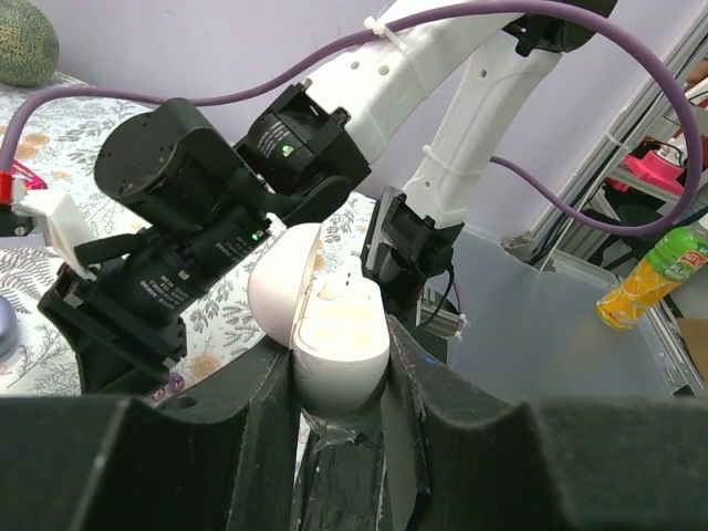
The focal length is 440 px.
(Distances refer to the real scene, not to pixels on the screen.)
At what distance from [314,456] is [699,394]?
23.67 inches

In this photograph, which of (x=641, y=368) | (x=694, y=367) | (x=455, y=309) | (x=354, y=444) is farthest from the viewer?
(x=694, y=367)

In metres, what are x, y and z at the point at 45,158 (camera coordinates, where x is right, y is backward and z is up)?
(-0.395, -0.566, 0.146)

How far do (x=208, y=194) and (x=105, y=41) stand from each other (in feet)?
2.217

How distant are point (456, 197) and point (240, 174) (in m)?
0.266

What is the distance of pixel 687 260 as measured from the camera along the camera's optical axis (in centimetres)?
62.5

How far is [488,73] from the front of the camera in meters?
0.381

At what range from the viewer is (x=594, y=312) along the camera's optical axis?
0.742 metres

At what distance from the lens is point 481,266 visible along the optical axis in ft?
2.411

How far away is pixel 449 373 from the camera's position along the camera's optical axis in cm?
9.2

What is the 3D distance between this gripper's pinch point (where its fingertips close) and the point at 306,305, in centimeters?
3.6

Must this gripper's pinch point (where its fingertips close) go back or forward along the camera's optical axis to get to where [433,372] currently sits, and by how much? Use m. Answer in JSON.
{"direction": "back", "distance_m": 0.057}

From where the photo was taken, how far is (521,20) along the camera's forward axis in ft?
1.125

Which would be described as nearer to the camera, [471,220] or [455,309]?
[455,309]

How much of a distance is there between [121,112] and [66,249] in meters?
0.546

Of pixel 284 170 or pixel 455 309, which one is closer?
pixel 284 170

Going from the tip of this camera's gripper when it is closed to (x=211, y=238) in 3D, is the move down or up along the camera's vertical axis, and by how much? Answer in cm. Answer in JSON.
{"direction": "up", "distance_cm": 3.9}

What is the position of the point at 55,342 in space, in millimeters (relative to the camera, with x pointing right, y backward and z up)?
(-260, -386, -66)

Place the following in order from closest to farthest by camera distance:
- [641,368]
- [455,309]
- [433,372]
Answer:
[433,372]
[455,309]
[641,368]

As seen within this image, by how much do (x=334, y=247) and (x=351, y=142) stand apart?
0.343m

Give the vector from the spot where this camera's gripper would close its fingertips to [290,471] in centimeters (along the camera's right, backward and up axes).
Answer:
(-1.2, 4.7, -3.0)

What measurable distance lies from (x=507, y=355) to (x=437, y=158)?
297 mm

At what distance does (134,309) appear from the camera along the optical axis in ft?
0.967

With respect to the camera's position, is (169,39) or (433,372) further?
(169,39)

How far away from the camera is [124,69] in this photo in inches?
30.08

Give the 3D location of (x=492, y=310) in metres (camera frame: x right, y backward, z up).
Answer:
(0.221, -0.650, -0.061)

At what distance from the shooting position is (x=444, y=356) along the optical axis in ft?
1.766
